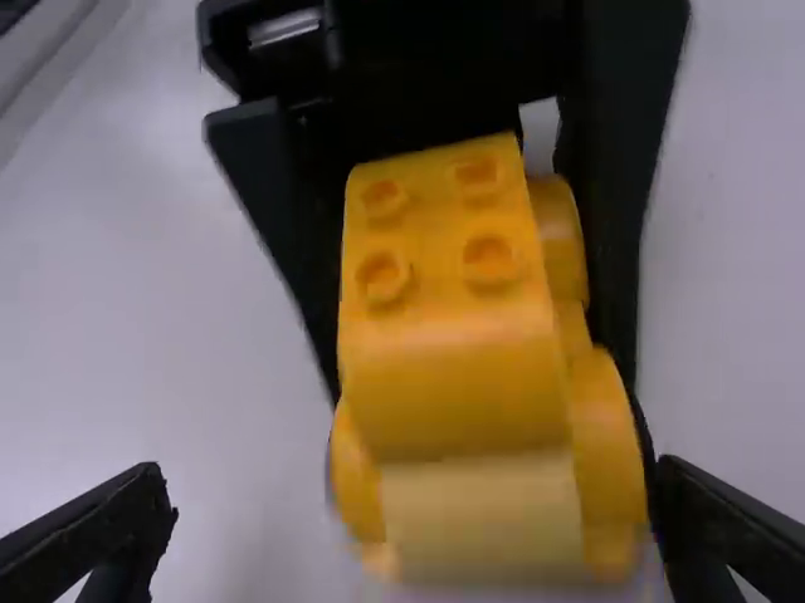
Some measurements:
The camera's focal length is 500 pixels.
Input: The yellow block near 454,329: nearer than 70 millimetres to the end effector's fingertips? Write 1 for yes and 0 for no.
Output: 1
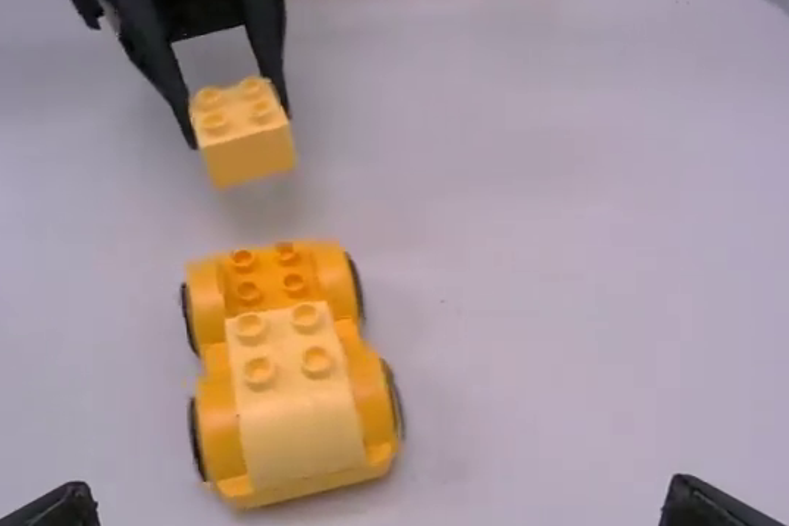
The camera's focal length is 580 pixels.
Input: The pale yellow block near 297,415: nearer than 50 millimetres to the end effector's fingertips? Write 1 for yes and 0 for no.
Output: 0
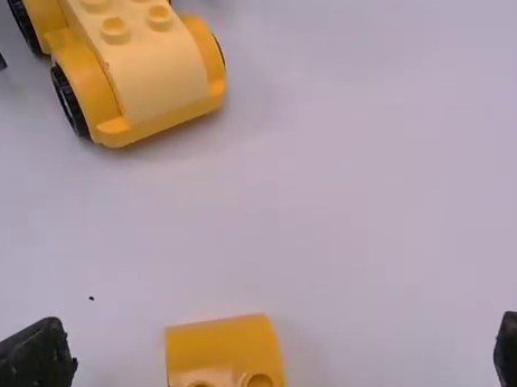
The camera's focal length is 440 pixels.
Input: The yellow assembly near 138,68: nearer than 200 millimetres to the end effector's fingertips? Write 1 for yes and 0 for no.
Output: 1
